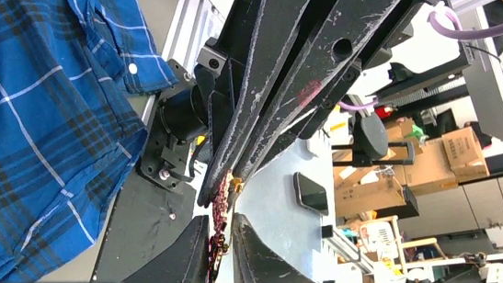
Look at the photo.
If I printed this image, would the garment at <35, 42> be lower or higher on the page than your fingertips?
Higher.

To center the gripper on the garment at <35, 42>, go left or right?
Left.

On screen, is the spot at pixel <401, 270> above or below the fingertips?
Below.

